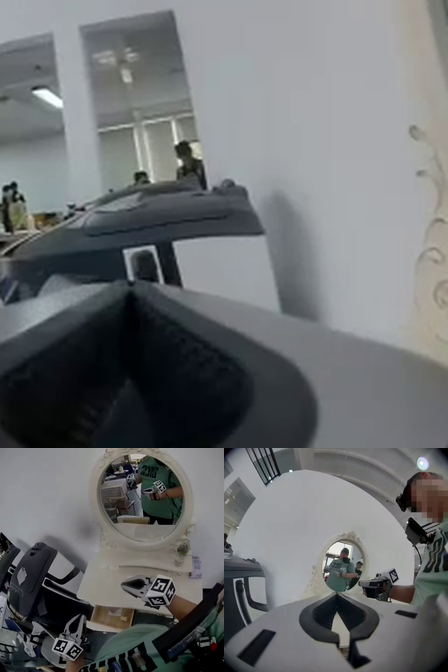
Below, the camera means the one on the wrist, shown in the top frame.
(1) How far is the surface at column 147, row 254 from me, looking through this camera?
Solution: About 72.8 centimetres
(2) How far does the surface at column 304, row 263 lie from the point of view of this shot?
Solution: About 98.7 centimetres
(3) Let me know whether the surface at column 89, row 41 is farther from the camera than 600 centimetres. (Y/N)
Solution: N
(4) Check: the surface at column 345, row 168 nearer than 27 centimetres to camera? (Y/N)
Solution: N
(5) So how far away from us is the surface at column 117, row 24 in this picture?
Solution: About 213.0 centimetres
